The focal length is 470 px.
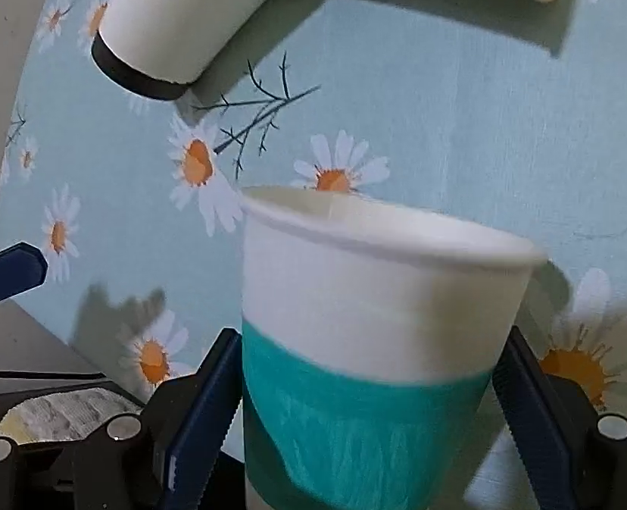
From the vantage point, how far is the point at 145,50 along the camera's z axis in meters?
0.17

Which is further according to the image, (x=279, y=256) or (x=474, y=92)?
(x=474, y=92)

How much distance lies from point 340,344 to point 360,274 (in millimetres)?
14

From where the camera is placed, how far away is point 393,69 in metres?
0.15

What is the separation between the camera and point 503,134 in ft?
0.43

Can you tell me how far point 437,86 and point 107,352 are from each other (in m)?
0.22

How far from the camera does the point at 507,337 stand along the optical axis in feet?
0.31

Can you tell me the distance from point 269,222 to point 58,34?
36.8 cm

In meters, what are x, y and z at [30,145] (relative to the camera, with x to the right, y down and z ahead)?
(-0.240, -0.085, 0.330)

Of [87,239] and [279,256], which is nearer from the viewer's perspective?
[279,256]

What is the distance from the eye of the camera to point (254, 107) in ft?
0.62

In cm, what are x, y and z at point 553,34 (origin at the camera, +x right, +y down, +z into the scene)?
(7.5, -7.0, 12.1)

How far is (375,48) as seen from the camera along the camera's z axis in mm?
157

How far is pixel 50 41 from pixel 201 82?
246 mm

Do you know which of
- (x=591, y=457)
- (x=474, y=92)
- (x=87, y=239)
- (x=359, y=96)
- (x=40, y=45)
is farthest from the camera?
(x=40, y=45)

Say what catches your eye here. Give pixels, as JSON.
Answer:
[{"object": "teal band", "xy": [361, 445]}]

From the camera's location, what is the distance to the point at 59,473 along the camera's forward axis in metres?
0.07

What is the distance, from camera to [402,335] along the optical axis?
8.0 centimetres
